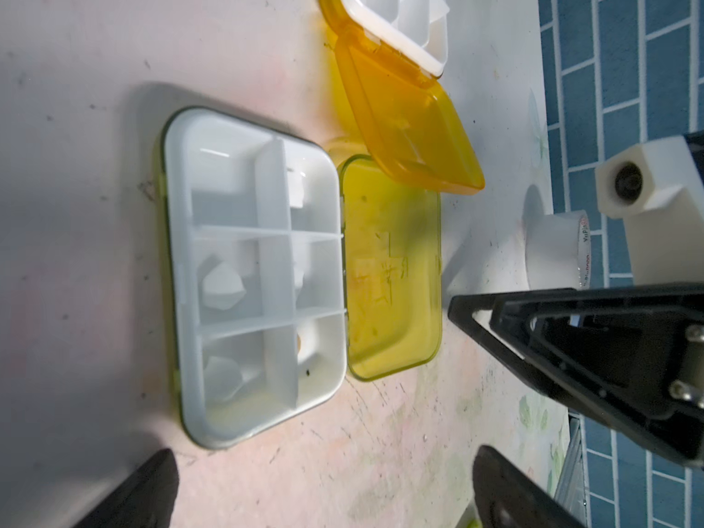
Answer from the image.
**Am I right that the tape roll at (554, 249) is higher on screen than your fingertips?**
Yes.

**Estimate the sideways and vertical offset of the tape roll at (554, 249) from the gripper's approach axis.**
Move 9.6 inches to the right and 1.4 inches down.

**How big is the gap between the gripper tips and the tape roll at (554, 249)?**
Looks like 13.6 inches.

